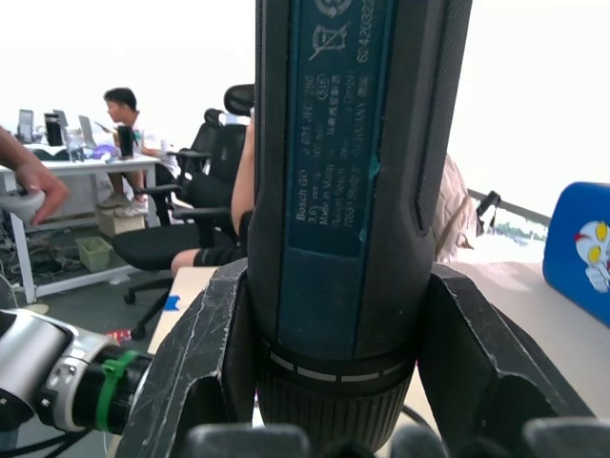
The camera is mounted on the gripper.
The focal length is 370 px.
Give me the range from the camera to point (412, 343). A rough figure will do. 8 centimeters
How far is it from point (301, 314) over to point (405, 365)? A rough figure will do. 3 centimeters
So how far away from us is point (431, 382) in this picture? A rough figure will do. 8 centimeters
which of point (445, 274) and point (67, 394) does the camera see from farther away point (67, 394)
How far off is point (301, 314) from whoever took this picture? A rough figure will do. 7 centimeters
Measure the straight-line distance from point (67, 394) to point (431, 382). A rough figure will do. 25 centimeters
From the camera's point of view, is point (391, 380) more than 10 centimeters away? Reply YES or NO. NO
